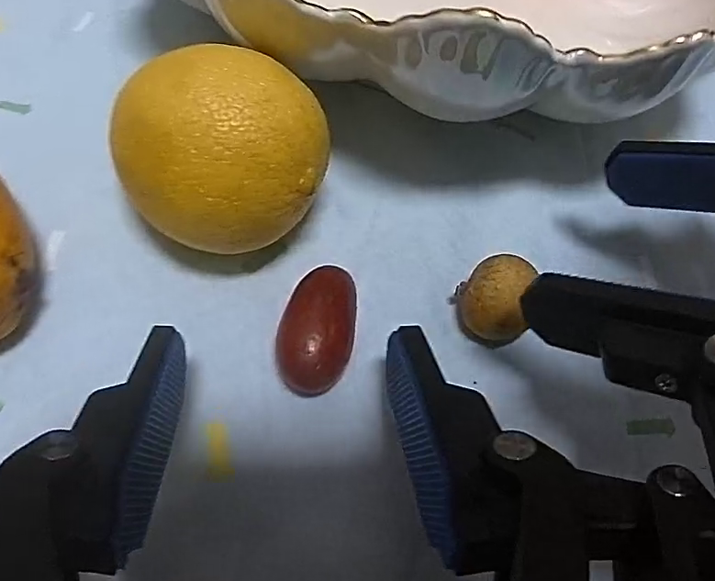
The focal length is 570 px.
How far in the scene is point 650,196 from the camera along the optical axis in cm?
13.9

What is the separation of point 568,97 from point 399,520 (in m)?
0.118

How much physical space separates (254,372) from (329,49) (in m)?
0.085

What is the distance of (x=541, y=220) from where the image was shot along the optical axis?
174mm

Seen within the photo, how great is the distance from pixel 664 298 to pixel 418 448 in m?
0.054

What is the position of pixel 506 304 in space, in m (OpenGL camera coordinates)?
(0.038, -0.004, -0.141)

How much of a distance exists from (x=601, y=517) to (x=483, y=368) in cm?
7.5

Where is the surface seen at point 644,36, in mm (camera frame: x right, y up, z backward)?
(131, 104, -207)

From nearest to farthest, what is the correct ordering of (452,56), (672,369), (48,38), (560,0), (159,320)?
(672,369) < (452,56) < (159,320) < (48,38) < (560,0)

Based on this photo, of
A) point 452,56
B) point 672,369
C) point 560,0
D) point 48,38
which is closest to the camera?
point 672,369

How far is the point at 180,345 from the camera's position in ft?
0.400

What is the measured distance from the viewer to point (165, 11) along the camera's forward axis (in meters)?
0.205

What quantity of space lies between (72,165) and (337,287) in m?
0.098

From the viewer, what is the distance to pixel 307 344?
0.133m

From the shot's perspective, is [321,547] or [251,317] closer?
[321,547]

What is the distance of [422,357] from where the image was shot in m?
0.112

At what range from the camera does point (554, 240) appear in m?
0.171

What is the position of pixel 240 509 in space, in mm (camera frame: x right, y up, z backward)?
(-26, -53, -125)

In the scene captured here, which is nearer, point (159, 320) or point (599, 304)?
point (599, 304)

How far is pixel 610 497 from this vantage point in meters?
0.078

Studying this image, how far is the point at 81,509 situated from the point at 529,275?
11.7 cm

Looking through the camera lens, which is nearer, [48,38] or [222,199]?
[222,199]

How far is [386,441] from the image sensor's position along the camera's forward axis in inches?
5.40
